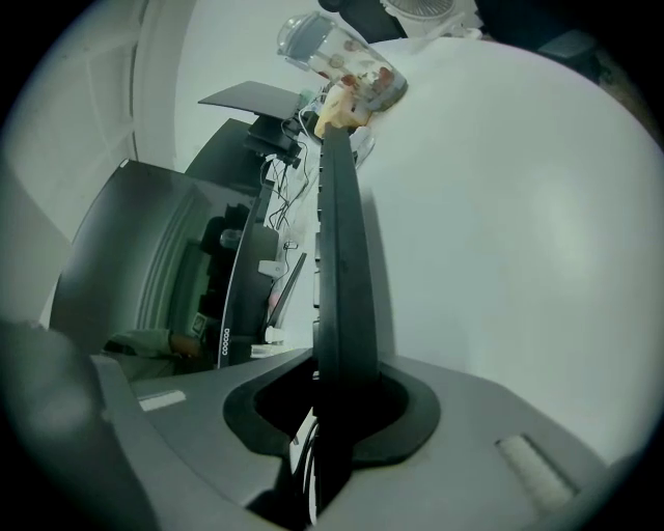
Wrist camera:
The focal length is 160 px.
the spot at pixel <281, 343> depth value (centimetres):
28.9
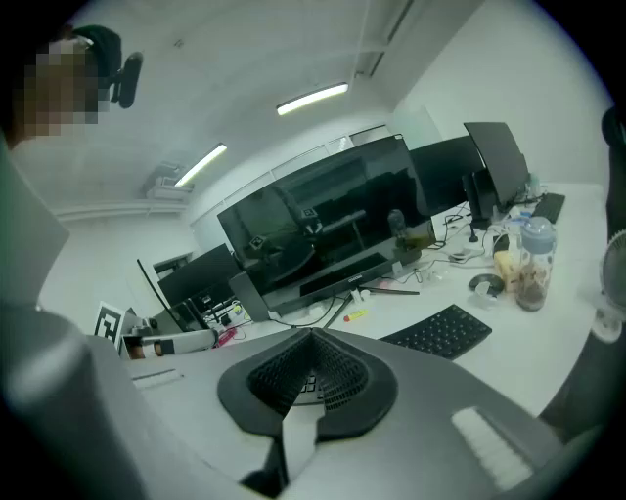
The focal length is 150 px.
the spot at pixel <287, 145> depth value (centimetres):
260.5
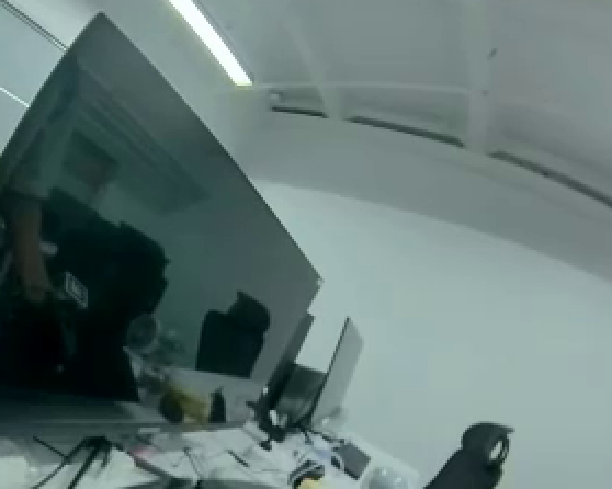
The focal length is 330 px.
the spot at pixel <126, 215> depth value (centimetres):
27.3
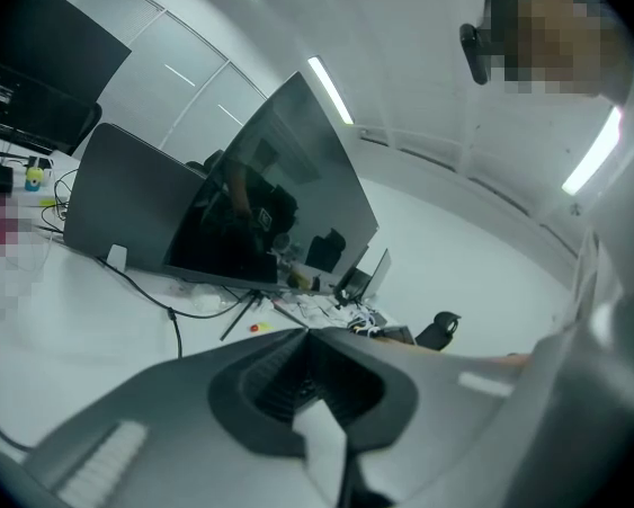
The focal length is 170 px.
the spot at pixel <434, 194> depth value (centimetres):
262.7
